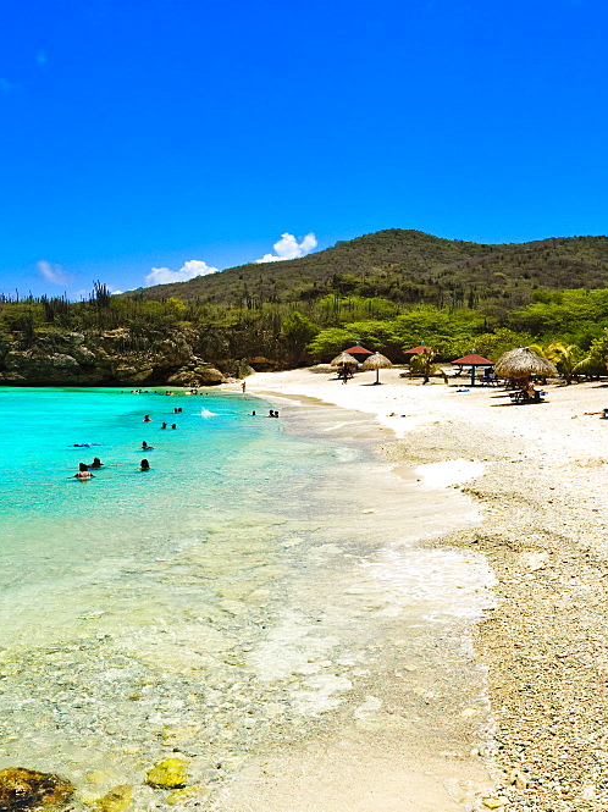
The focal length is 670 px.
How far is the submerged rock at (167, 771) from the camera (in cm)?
363.9
